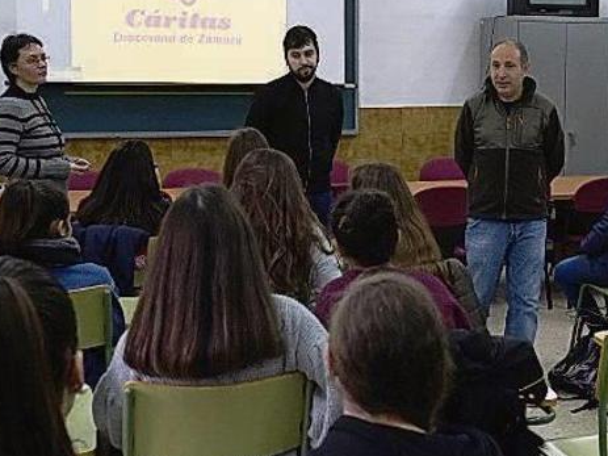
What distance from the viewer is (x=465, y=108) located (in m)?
5.00

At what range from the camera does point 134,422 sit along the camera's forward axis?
7.96ft

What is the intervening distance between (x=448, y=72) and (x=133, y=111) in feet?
9.01

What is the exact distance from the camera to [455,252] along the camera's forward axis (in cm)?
668

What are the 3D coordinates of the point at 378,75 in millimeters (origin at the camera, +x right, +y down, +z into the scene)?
(618, -1259, 9509)

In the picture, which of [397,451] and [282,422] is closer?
[397,451]

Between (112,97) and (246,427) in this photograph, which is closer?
(246,427)

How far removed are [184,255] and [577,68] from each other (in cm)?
751

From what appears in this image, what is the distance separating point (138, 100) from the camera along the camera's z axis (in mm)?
8629

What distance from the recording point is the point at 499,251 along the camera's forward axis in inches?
196

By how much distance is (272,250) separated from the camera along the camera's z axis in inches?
131

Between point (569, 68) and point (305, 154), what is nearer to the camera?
point (305, 154)

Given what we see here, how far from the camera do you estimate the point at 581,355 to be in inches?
202

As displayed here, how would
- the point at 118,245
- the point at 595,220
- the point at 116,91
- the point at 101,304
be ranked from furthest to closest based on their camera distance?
the point at 116,91, the point at 595,220, the point at 118,245, the point at 101,304

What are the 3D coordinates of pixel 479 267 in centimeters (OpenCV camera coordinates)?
(77, 17, 498)

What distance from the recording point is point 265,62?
29.1ft

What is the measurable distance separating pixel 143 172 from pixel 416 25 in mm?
5560

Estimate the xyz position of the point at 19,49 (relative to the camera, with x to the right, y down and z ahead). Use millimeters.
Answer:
(-1177, -741, 4912)

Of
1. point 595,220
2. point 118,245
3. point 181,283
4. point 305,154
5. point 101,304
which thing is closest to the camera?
point 181,283

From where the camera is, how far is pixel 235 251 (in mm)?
2430

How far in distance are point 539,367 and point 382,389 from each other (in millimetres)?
877

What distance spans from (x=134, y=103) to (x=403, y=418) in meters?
7.29

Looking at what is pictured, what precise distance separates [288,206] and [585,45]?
6627mm
